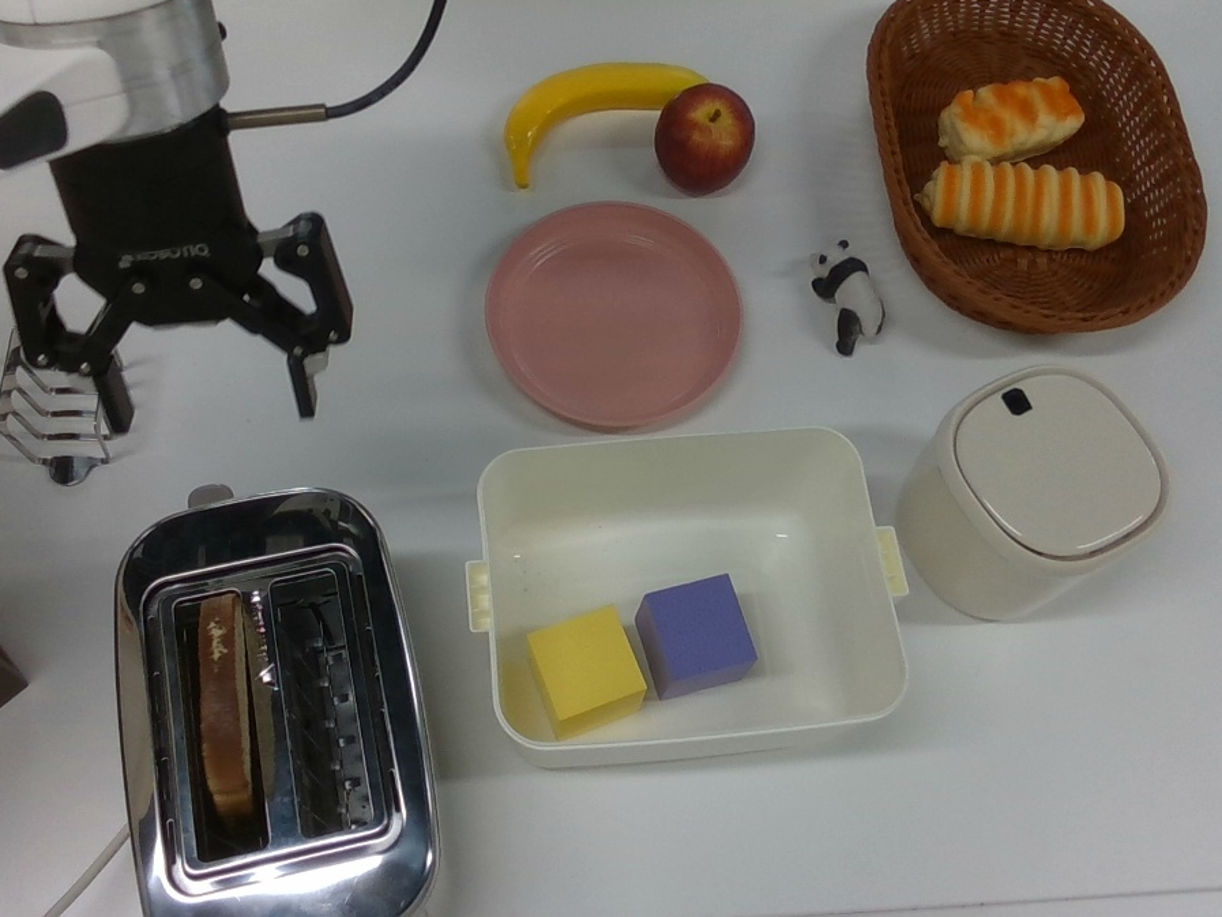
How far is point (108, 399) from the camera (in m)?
0.59
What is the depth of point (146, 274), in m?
0.55
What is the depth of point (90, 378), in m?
0.58
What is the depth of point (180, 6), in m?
0.46
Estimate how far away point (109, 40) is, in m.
0.45
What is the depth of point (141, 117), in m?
0.47
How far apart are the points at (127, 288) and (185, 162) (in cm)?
7.4
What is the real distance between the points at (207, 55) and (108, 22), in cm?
4.6
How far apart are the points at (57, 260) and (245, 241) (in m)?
0.09
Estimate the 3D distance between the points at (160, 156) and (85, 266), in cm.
8.2
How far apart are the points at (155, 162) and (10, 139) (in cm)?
6.1
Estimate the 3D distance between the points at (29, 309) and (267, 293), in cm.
10.6
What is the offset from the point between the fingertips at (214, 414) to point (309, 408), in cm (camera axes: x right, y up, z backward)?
4.9, 0.3, 0.5
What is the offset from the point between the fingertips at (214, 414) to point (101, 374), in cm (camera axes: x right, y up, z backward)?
-4.6, 1.9, 3.0
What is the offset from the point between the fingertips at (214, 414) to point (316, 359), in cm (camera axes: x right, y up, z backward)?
5.4, 2.7, 1.4
